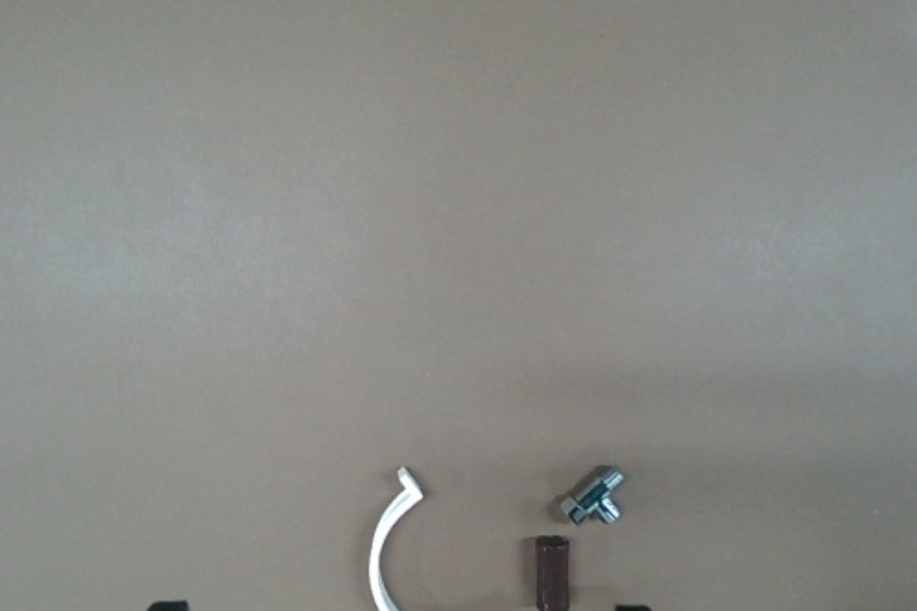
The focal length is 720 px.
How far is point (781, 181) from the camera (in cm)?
61.5
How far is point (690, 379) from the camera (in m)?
0.628
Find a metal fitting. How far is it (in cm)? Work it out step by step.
Location: (591, 501)
Edges: (573, 524), (622, 481)
Size in the image = √((622 − 573)² + (524 − 481)²) = 65 px
Real size ≈ 5.6 cm
Depth = focal length × real size ÷ size in the image = 720 × 5.6 ÷ 65 = 62.0 cm
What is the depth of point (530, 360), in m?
0.619
